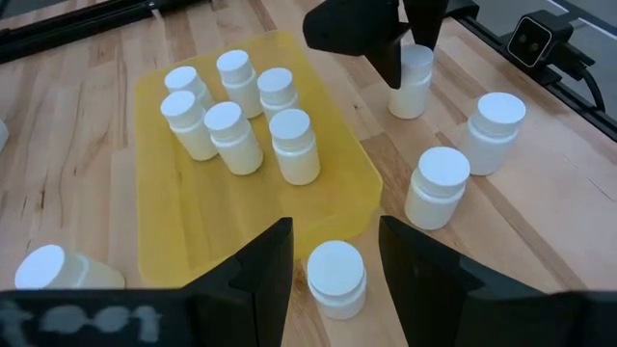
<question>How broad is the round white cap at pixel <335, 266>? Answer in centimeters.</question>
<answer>3.4</answer>
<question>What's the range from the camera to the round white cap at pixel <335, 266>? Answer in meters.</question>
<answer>0.194</answer>
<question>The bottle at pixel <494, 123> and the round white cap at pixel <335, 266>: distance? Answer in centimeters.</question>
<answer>16.9</answer>
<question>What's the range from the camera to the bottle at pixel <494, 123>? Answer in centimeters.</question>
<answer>24.4</answer>
